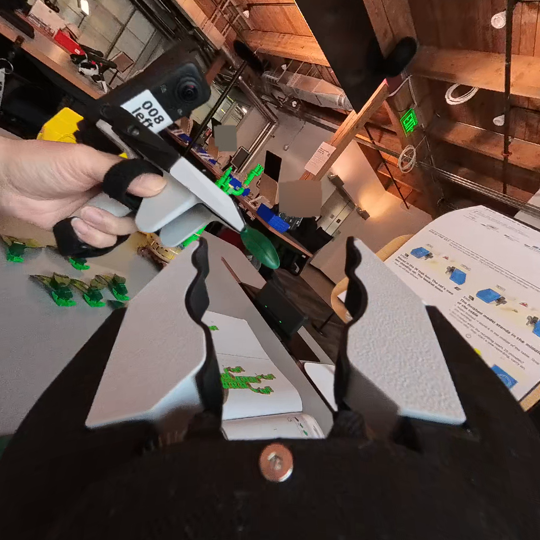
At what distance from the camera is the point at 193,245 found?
0.122 m

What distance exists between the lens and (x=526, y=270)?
45.6 centimetres

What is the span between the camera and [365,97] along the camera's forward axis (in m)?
3.421

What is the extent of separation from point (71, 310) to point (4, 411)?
12.0cm

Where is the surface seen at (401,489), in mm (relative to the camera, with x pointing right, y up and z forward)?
(22, -35, 47)

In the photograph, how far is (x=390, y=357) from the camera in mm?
73

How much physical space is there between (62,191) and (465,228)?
2.046 feet

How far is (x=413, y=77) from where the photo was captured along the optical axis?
359.1 cm

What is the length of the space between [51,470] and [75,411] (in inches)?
0.44

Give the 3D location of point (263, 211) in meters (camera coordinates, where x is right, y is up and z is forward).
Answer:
(-0.055, 0.536, 2.556)

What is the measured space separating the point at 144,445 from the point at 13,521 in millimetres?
20

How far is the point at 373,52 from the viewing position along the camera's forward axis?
3.109 metres

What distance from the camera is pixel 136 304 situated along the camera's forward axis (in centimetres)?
9.3

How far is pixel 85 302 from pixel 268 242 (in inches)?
9.50

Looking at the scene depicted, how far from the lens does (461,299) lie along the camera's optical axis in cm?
46.8

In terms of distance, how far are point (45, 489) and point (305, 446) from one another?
46mm

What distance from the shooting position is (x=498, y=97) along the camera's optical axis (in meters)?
3.161

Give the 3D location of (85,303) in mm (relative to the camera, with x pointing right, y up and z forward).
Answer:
(-200, -35, 324)
